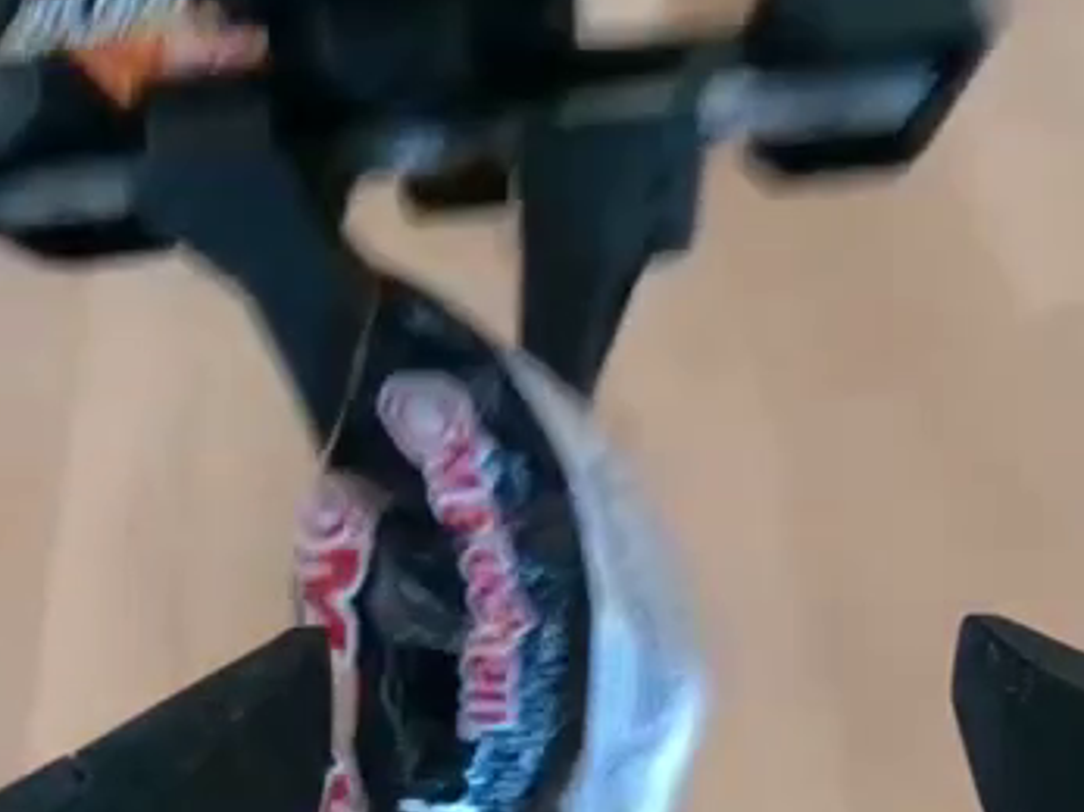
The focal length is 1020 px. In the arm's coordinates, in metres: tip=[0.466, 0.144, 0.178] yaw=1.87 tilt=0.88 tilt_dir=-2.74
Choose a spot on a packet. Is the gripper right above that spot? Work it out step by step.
Packet: at (485, 735)
Where the gripper would land: (643, 744)
Gap right in the image ≈ -0.020 m
Gap up in the image ≈ 0.001 m
Image right, in the arm's axes = (cos(yaw), sin(yaw)) = (cos(1.87), sin(1.87)) = (-0.295, 0.956)
Image up, in the arm's axes = (-sin(yaw), cos(yaw)) = (-0.956, -0.295)
Move = gap right × image right + gap up × image up = -0.020 × (-0.295, 0.956) + 0.001 × (-0.956, -0.295) = (0.005, -0.019) m
Goal = tip + move = (0.466, 0.144) + (0.005, -0.019) = (0.471, 0.125) m
Length of the move = √(0.005² + (-0.019)²) = 0.01965 m
Lined up (within 0.02 m)? 0.01965 < 0.02, so yes
